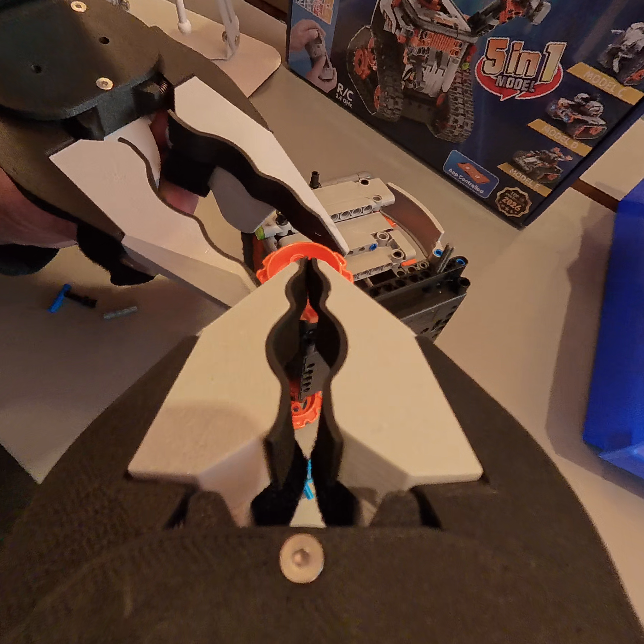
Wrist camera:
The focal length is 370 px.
- Any idea how far the surface at (398,151) is from the surface at (619,93)? I need it in inches. Tell me briefly.
- Roughly 7 in in a straight line.
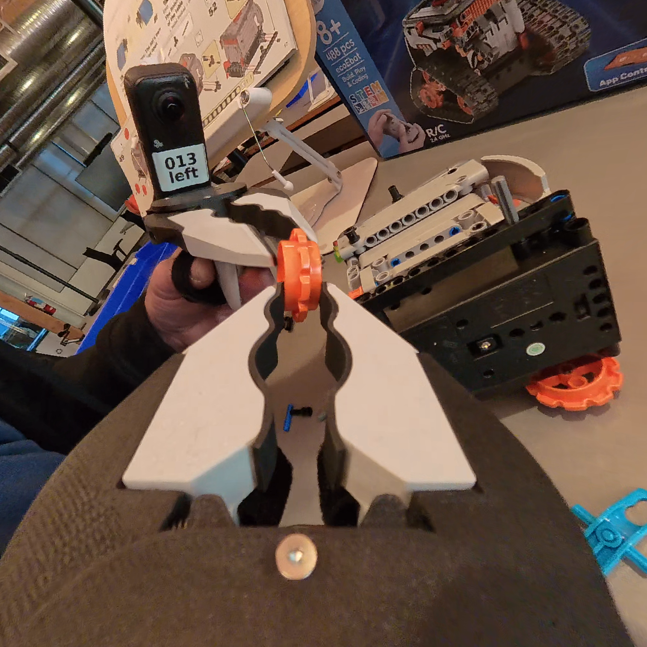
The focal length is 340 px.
- Any idea how far the surface at (614,285) is from the surface at (119,82)? I need it in inches. Tell me briefly.
- Roughly 24 in in a straight line.
